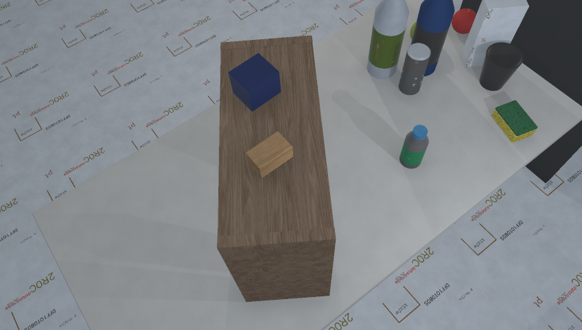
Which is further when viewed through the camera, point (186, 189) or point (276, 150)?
point (186, 189)

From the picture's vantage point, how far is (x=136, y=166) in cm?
108.7

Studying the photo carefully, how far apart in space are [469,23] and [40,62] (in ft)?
6.53

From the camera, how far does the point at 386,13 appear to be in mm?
1014

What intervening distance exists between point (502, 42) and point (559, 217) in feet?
3.08

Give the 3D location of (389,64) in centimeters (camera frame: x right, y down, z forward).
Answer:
(24.3, -24.7, 113.9)

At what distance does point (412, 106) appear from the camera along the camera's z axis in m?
1.14

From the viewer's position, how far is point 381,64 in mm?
1137

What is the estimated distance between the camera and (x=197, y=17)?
2.36m

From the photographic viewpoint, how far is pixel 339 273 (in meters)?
0.94

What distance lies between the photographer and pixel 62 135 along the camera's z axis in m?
2.03

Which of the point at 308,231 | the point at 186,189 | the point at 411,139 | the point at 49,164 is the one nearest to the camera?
the point at 308,231

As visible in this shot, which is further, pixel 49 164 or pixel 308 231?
pixel 49 164

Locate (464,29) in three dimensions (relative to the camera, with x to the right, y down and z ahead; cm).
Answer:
(45.8, -35.5, 121.3)

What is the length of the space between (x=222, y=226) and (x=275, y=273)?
0.512 feet

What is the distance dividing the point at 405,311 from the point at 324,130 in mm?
823

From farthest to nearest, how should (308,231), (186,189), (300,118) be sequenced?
1. (186,189)
2. (300,118)
3. (308,231)

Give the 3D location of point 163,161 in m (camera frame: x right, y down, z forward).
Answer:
(-0.301, -0.007, 1.090)

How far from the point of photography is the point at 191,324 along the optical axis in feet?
2.96

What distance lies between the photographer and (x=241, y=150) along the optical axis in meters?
0.72

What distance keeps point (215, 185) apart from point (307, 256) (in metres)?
0.41

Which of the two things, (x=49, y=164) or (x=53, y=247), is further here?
(x=49, y=164)

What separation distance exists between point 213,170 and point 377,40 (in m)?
0.49
